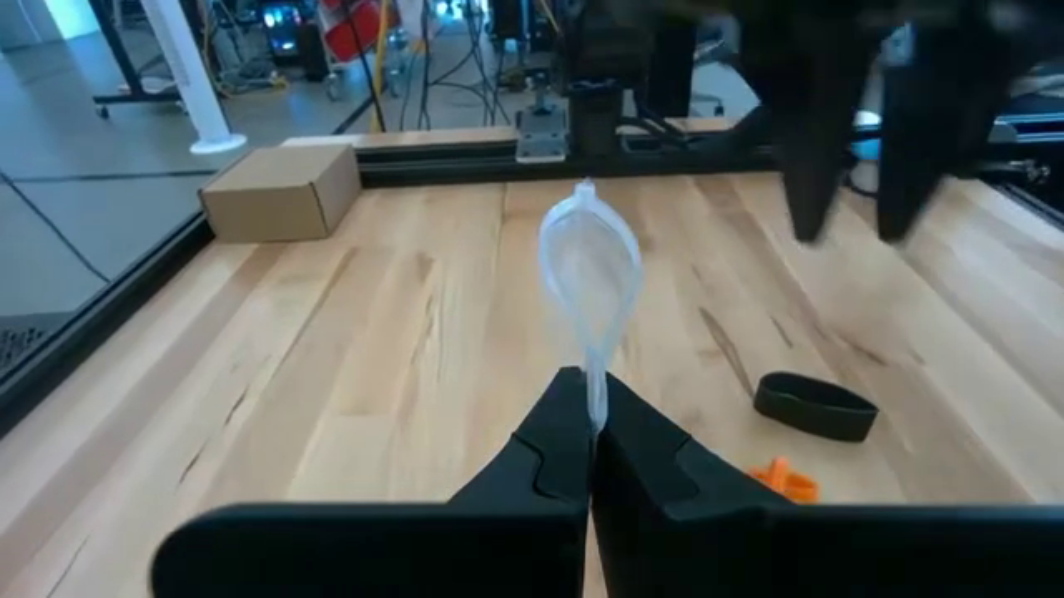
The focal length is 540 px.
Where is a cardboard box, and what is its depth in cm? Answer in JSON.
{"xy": [278, 198], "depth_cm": 46.0}
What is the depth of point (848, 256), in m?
0.412
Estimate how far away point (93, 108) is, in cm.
373.3
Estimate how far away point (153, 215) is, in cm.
230.1
